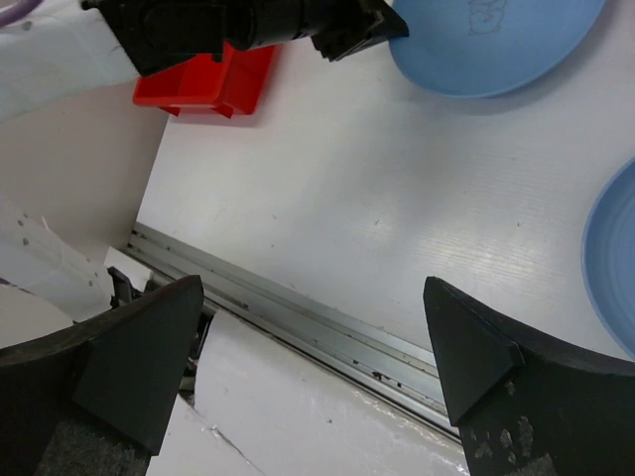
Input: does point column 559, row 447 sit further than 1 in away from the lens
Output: yep
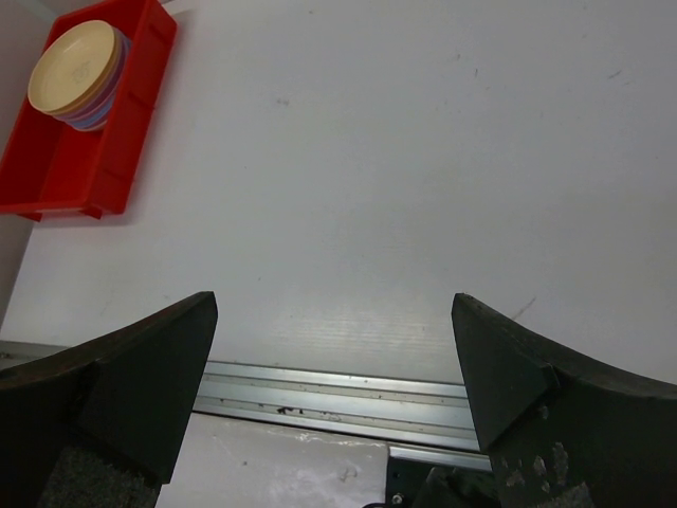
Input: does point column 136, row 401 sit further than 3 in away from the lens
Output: yep
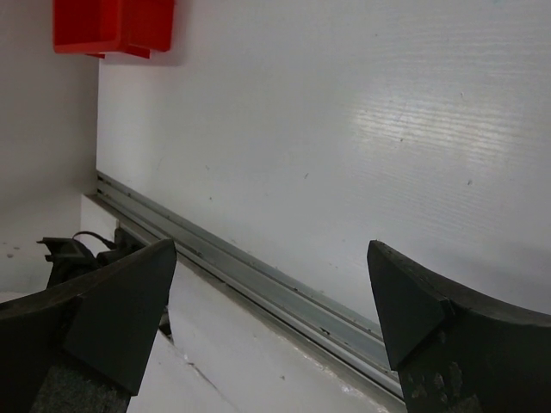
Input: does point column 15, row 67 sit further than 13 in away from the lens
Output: yep
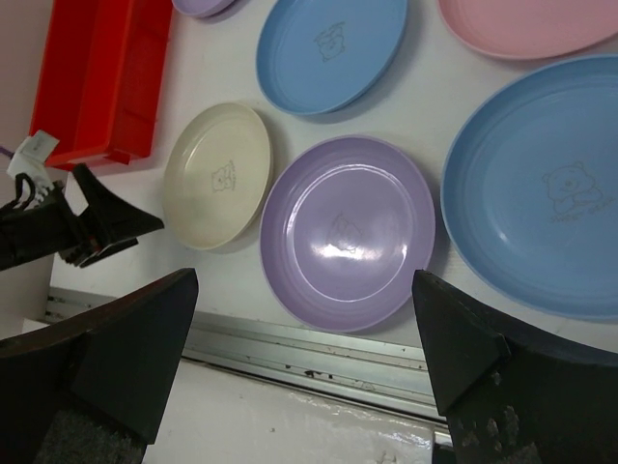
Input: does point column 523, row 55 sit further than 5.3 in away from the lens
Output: yep
